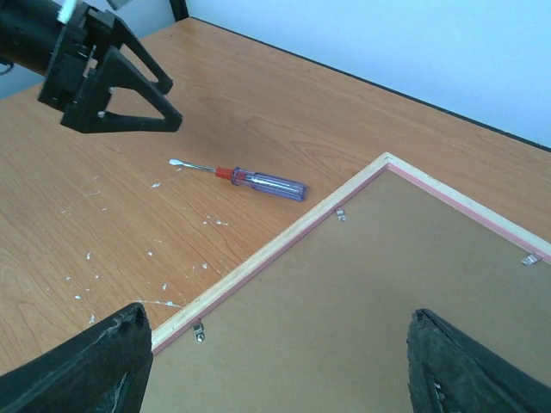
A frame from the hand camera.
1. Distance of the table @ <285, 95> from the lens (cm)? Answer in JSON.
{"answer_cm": 57.1}
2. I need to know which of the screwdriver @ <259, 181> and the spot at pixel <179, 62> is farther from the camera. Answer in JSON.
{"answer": "spot at pixel <179, 62>"}
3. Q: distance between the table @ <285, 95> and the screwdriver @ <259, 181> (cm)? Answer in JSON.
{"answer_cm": 22.0}
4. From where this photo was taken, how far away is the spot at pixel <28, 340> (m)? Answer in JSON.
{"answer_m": 0.325}
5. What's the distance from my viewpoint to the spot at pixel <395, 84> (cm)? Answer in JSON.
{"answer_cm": 57.9}
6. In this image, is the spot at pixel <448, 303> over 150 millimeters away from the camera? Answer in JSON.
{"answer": true}
